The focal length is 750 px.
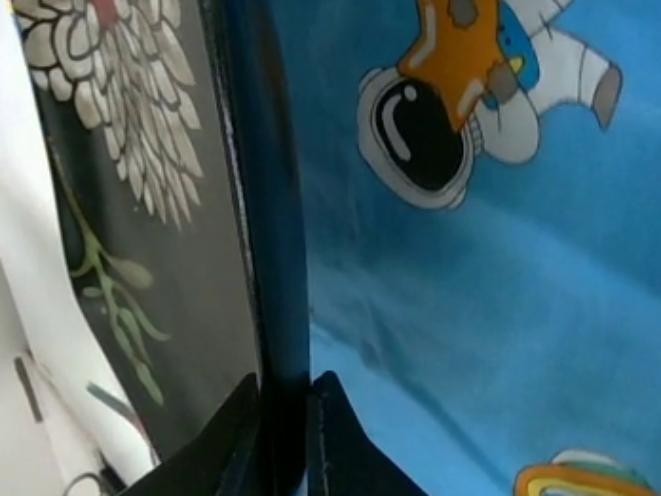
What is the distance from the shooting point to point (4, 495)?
0.855 meters

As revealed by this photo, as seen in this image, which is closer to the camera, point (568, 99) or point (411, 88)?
point (568, 99)

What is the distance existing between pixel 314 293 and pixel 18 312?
0.620m

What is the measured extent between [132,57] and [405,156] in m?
0.077

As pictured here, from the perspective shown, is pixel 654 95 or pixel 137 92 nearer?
pixel 654 95

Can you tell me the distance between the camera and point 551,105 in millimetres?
148

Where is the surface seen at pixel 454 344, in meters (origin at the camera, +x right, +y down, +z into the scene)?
(0.033, 0.026, 0.199)

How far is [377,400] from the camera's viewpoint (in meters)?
0.241

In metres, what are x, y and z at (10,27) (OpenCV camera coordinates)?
(-0.178, -0.122, 0.418)

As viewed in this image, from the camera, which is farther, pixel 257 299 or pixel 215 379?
pixel 215 379

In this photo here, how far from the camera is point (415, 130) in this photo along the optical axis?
182mm

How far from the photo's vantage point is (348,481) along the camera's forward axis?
0.086 meters

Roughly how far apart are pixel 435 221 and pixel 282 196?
6.8 cm

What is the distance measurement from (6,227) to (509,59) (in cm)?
57.3

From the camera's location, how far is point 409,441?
235mm

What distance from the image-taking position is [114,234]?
0.824 ft

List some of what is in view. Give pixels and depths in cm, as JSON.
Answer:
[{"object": "plate", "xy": [135, 147], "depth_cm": 21.6}, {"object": "placemat", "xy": [620, 242], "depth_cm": 14.6}]

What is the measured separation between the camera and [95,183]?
251 mm
